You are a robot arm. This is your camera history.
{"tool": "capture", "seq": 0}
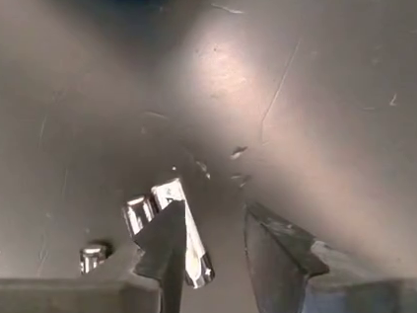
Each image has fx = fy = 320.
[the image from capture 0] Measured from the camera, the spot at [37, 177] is 14.2 centimeters away.
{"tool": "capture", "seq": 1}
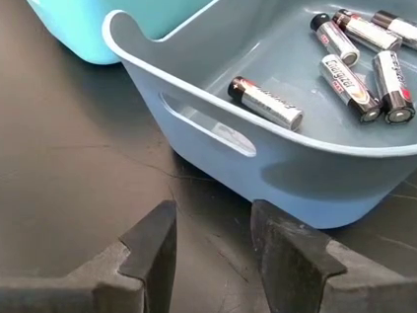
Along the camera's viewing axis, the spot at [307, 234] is 7.9 centimeters out.
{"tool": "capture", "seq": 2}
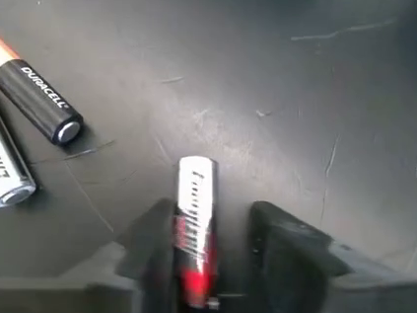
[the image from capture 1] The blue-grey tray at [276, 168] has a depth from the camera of 11.0 centimeters.
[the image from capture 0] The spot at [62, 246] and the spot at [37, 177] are 3.5 centimeters apart.
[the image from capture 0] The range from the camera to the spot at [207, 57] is 14.4 centimeters.
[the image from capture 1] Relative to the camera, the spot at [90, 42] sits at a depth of 23.2 centimeters.
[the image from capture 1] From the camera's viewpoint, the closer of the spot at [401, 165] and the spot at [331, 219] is the spot at [401, 165].
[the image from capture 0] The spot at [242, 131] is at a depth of 14.7 centimeters.
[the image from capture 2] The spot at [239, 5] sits 10.7 centimeters from the camera.
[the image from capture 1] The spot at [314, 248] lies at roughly 7.1 centimeters from the camera.
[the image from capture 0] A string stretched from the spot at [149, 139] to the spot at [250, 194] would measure 5.2 centimeters.
